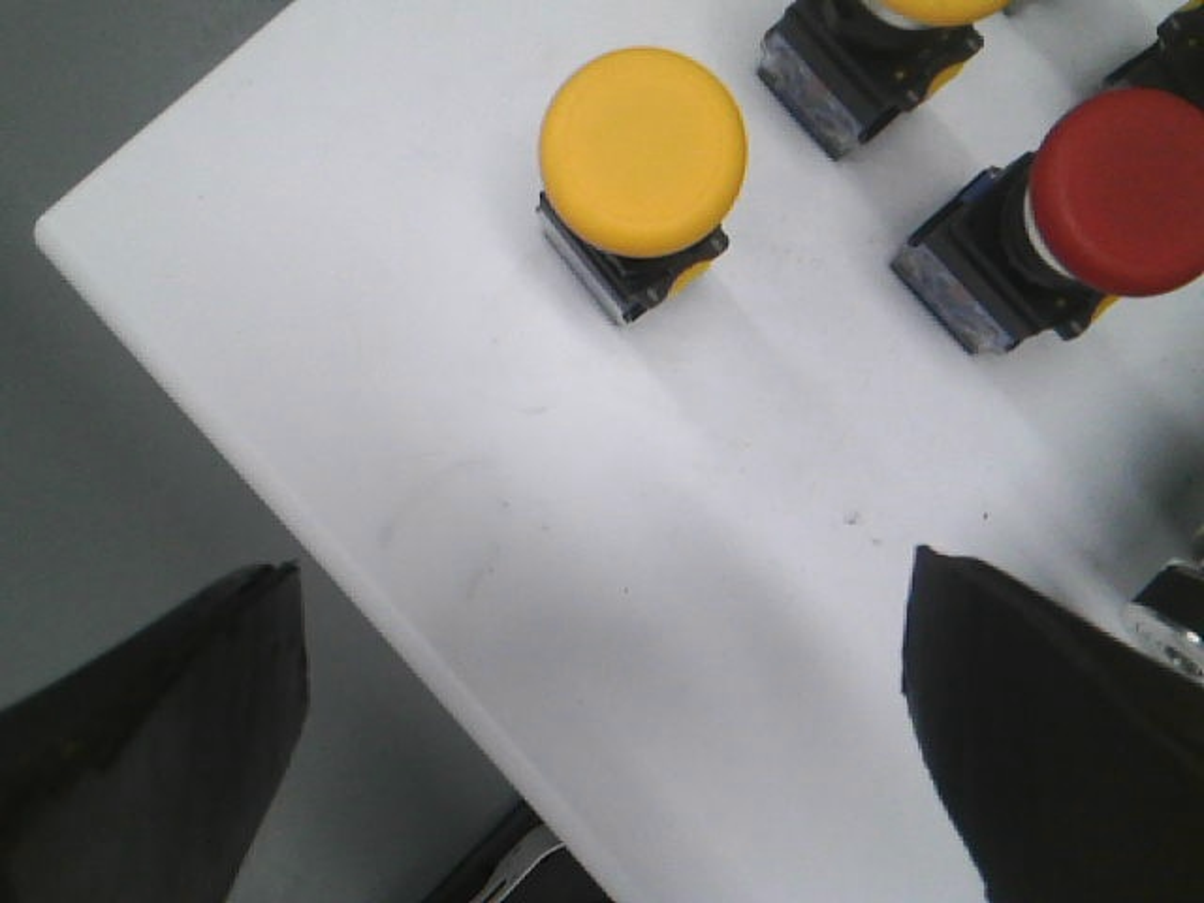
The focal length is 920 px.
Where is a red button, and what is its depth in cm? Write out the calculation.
Location: (1118, 168)
Edge pixels: (1116, 91), (1116, 294)
Size in the image = 294 - 91 = 203 px
Real size ≈ 3.7 cm
Depth = focal length × real size / size in the image = 920 × 3.7 / 203 = 16.8 cm
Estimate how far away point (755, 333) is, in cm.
24.0
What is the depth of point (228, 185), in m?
0.240
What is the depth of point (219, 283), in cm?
23.8
